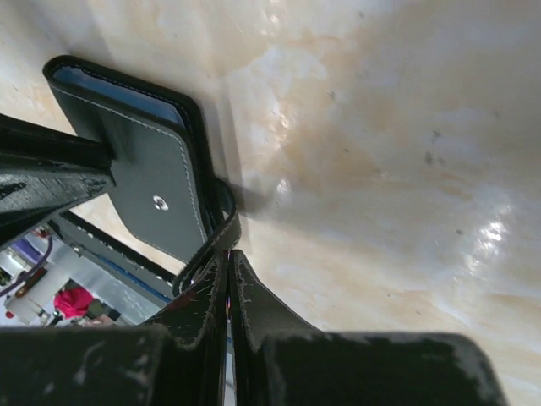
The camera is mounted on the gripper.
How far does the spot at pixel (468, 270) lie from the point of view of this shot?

11.6 cm

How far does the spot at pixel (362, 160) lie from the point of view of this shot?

10.6 cm

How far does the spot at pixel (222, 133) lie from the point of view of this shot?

13.0 cm

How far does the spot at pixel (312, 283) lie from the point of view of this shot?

18.2 cm

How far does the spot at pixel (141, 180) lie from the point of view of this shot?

16.0 cm

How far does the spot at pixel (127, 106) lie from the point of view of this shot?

12.9 cm

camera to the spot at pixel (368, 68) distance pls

8.4 cm

